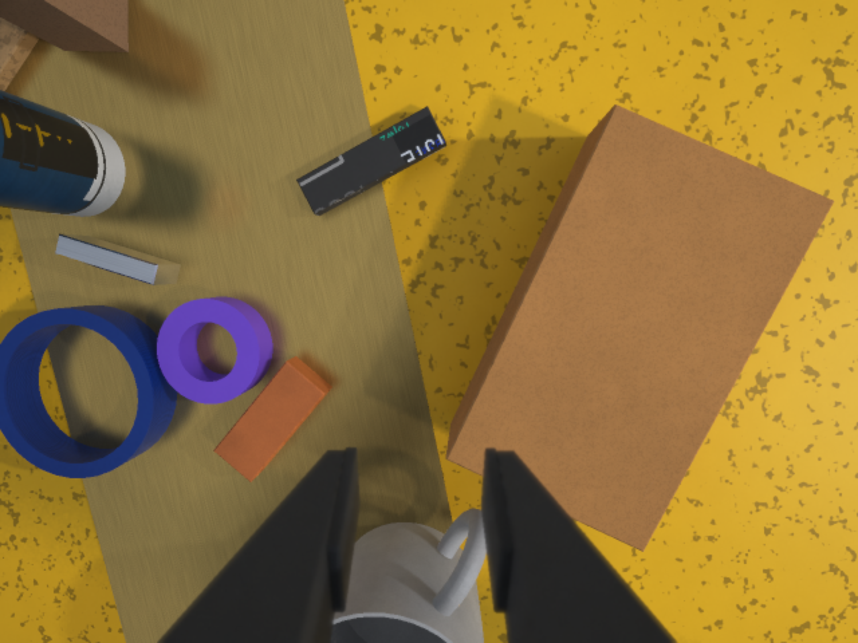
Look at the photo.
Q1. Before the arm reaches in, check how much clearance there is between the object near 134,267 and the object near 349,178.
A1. 82 millimeters

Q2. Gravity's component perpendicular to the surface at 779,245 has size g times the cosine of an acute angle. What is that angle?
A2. 0°

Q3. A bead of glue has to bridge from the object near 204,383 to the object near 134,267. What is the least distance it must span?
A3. 16 millimeters

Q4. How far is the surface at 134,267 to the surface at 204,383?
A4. 70 millimeters

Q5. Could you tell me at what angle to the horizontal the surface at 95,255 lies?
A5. 1°

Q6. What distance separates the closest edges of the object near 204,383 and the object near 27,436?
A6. 4 millimeters

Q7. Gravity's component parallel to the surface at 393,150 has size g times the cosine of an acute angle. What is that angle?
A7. 90°

